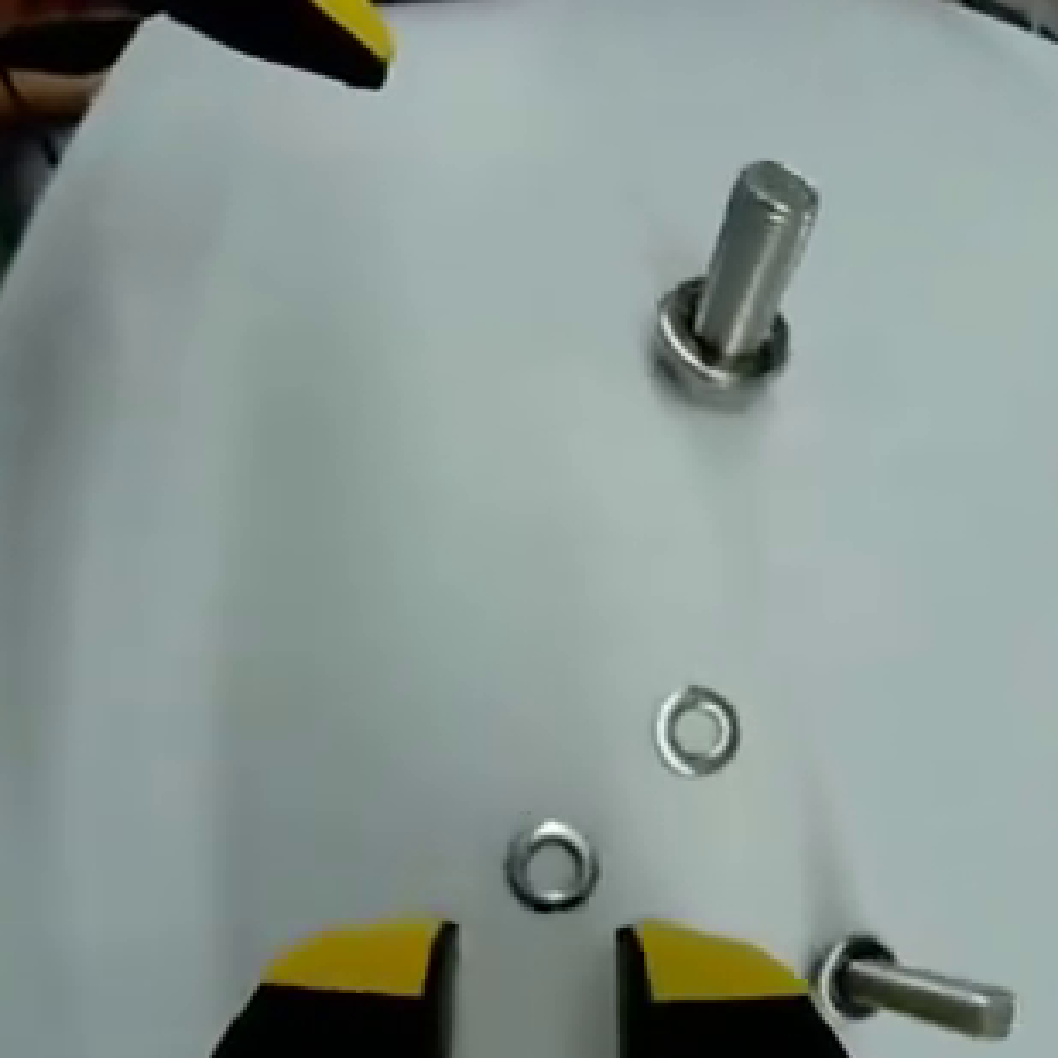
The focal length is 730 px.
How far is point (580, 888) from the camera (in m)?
0.144
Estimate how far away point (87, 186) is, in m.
0.227
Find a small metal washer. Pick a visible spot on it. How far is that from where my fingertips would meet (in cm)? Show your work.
Where the fingertips would meet: pixel (527, 946), depth ≈ 12.5 cm
Small metal washer: pixel (552, 833), depth ≈ 14.8 cm
Ahead = object depth - fingertip depth = 14.8 - 12.5 = 2.3 cm
Right of the fingertips ≈ 0.6 cm
Down from the fingertips ≈ -1.6 cm
Straight-line distance = √(ahead² + right² + down²) = √(2.3² + 0.6² + (-1.6)²) = 2.9 cm
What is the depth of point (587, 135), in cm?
22.3
